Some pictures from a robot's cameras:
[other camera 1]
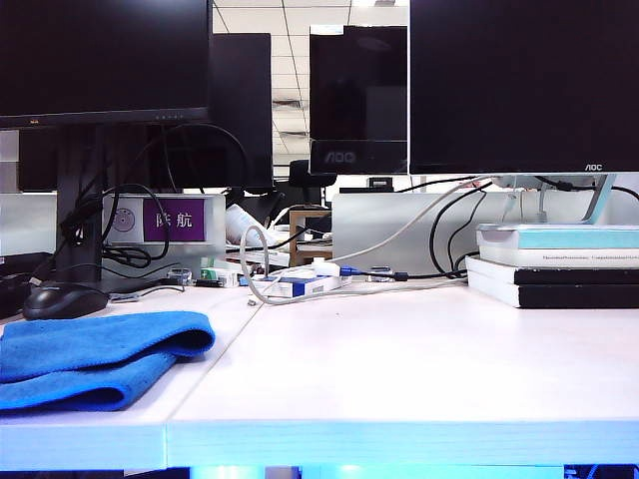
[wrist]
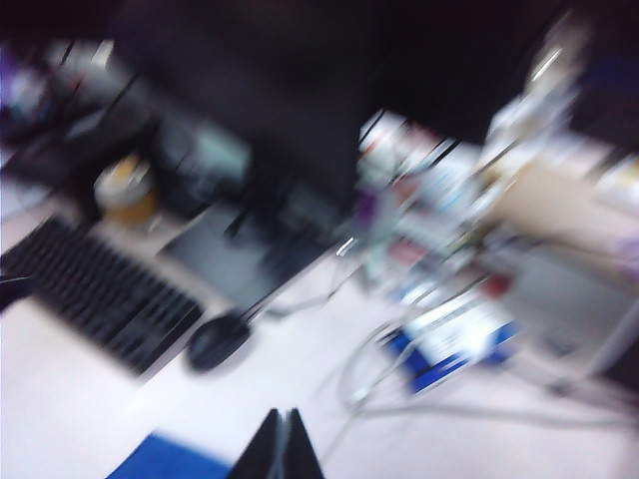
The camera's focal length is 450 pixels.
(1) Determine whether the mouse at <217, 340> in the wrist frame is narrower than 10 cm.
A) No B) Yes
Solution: B)
